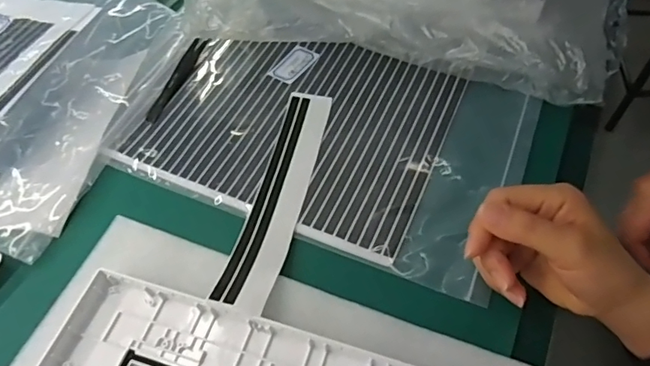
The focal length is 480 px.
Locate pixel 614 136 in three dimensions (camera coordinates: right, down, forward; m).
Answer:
(0.835, -0.135, 1.385)

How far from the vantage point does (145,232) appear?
377 mm

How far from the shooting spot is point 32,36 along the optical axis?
46.8 centimetres

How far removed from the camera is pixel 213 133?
1.467ft

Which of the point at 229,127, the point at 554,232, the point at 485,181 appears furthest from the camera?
the point at 229,127

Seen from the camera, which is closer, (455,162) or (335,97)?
(455,162)

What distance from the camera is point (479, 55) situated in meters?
0.384

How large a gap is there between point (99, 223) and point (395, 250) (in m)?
0.240

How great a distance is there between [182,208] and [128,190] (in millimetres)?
55

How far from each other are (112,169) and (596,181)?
127.9 centimetres

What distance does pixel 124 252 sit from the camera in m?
0.364

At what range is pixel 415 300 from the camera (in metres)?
0.340

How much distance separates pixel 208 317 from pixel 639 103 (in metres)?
1.351

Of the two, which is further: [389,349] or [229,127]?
[229,127]

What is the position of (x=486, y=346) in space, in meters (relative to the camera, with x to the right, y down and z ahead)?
(0.107, 0.108, 0.317)

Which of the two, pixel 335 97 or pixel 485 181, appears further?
pixel 335 97

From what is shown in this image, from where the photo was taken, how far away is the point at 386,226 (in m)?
0.380

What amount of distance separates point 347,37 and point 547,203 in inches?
8.67

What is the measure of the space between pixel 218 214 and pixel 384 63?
22.0 cm

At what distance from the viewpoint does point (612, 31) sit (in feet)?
1.628

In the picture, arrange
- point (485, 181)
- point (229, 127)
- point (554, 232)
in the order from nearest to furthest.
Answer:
point (554, 232) < point (485, 181) < point (229, 127)

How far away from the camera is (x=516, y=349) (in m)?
0.317

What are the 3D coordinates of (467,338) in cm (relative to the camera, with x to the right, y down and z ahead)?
(9.5, 10.4, 32.1)
